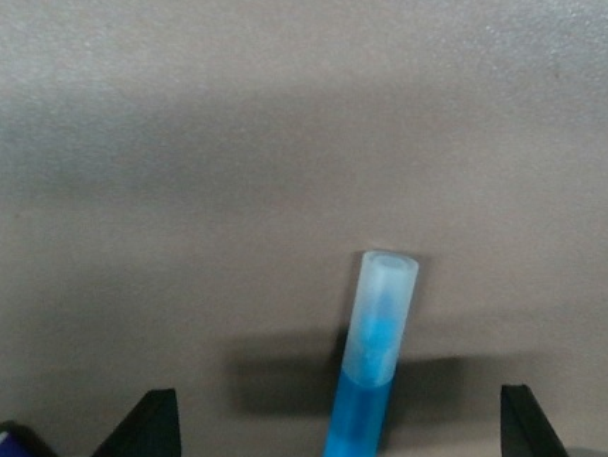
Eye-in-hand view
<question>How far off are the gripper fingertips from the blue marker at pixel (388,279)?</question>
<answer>I estimate 1.6 in.</answer>
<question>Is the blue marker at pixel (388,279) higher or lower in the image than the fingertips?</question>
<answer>In the image, the blue marker at pixel (388,279) appears higher than the fingertips.</answer>
